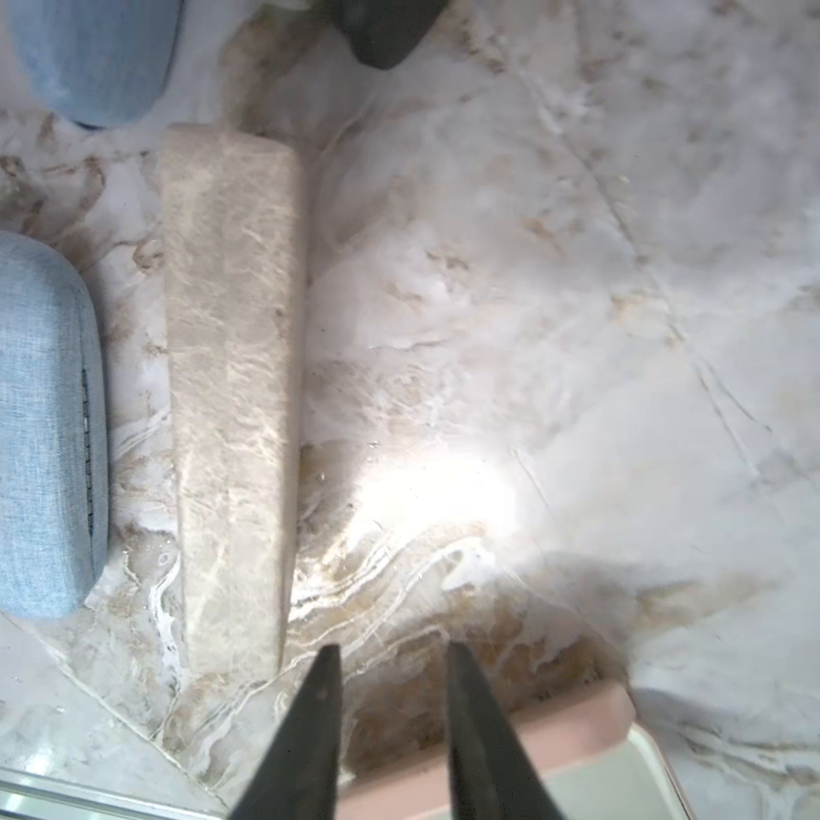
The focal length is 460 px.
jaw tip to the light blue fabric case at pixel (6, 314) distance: 172 mm
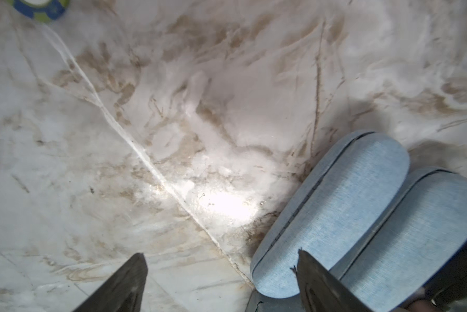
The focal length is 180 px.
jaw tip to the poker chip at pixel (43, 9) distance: 172 mm
